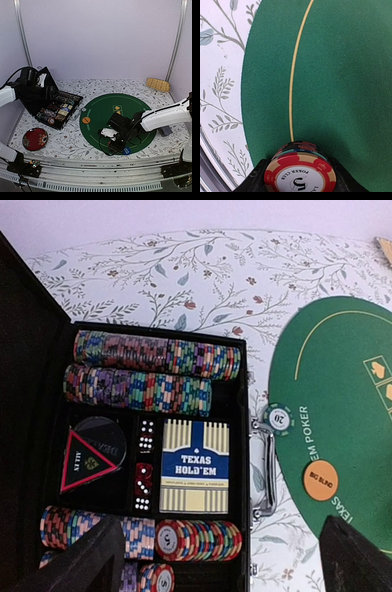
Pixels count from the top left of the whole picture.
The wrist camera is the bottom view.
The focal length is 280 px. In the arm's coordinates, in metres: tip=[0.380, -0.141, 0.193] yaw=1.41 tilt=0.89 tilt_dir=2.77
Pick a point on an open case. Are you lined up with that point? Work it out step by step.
Open case: pixel (12, 428)
Spot straight below the gripper: (179, 518)
Gap right in the image: about -0.158 m
Gap up in the image: about 0.061 m
Image right, in the arm's axes = (cos(yaw), sin(yaw)) = (cos(1.41), sin(1.41)) = (0.160, 0.987)
Image up, in the arm's axes = (-sin(yaw), cos(yaw)) = (-0.987, 0.160)
Move = gap right * image right + gap up * image up = -0.158 * (0.160, 0.987) + 0.061 * (-0.987, 0.160) = (-0.085, -0.146) m
Goal = tip + move = (0.380, -0.141) + (-0.085, -0.146) = (0.295, -0.287) m
Length of the move = sqrt((-0.085)^2 + (-0.146)^2) = 0.169 m
Lined up (within 0.02 m)? 0.169 >= 0.02, so no
